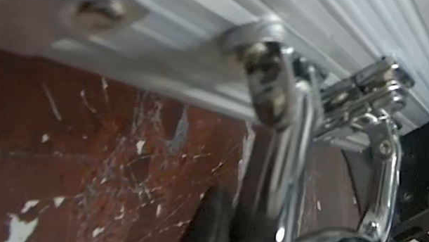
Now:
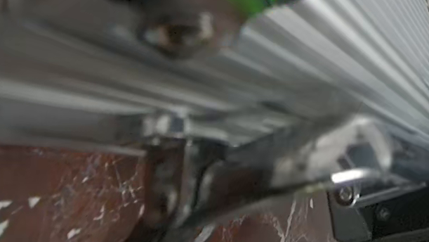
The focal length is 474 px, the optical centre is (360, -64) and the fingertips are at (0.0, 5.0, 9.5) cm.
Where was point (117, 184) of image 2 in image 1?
[133, 185]
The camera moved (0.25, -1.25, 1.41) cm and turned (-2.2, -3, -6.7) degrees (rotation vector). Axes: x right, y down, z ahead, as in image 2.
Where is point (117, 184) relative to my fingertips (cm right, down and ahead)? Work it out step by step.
Same point in image 1: (133, 185)
Lens distortion: small
Without the rotation = (133, 185) rotated by (2.2, 3, 6.7) degrees = (141, 131)
Shift in y = 131 - 184 = -53 px
Pixels from centre = 131 - (-64) = 195 px
Depth = (focal length · move down - pixels from centre · move ahead) / shift = (474 · (-1.25) - 195 · 1.41) / (-53) = (-592.5 - 274.95) / (-53) = -867.45 / (-53) = 16.4 cm
Right of the camera ≈ -8.4 cm
Down from the camera ≈ 8.0 cm
From the fingertips = (right, down, depth) - fingertips = (-8.4, 8.0, 16.4) - (0.0, 5.0, 9.5) = (-8.4, 3.0, 6.9) cm
Between the fingers? no
